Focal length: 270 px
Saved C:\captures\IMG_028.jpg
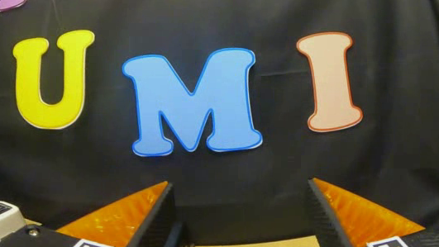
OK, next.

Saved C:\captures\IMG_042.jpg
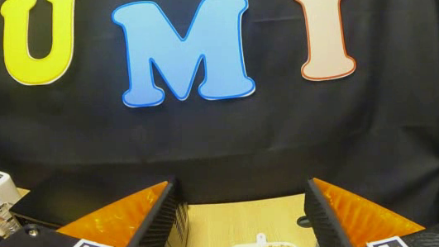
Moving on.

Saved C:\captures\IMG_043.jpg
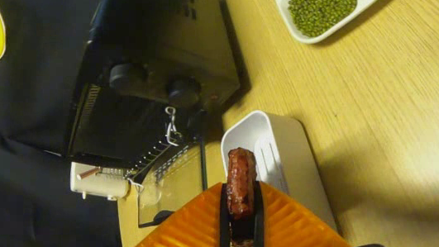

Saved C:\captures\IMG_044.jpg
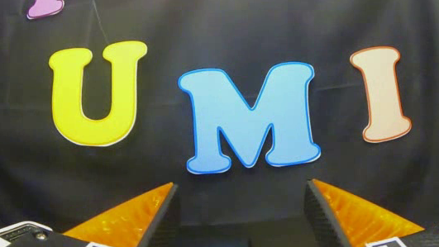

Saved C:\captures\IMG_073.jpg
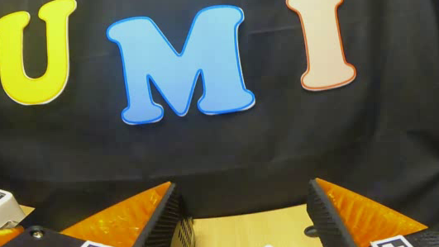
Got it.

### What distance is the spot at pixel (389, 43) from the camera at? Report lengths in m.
0.603

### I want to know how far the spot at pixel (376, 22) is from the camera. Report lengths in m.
0.597

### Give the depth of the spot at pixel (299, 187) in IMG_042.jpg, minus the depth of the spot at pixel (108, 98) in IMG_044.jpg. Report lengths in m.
0.104

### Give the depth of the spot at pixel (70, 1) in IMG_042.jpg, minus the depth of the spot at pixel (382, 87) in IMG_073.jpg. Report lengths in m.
-0.096

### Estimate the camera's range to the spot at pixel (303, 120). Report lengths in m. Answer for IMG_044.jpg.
0.652

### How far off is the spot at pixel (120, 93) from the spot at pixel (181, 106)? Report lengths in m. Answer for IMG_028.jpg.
0.170

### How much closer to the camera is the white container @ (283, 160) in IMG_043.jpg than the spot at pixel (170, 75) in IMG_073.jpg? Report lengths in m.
0.450

